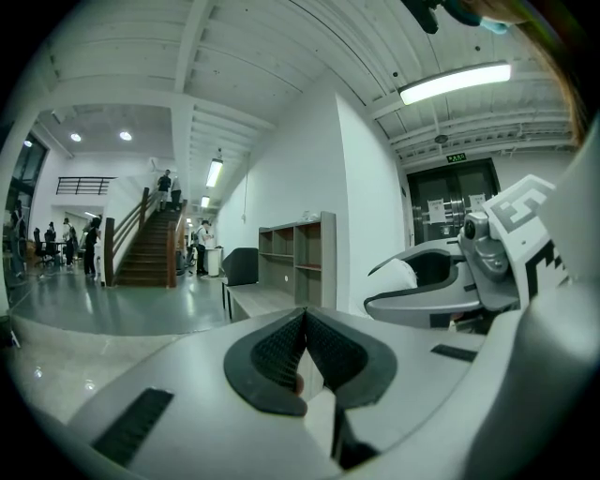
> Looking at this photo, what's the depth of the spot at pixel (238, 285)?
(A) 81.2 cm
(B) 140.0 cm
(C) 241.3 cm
(B) 140.0 cm
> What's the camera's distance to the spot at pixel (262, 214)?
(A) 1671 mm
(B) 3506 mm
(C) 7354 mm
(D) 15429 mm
(A) 1671 mm
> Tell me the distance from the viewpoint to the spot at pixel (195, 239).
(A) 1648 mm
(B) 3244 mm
(B) 3244 mm
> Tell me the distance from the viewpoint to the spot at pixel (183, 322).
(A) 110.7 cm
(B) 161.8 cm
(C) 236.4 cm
(A) 110.7 cm
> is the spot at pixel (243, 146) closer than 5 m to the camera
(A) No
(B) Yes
(B) Yes
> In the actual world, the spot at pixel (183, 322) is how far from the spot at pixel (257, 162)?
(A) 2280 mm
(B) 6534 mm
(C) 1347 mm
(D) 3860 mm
(A) 2280 mm
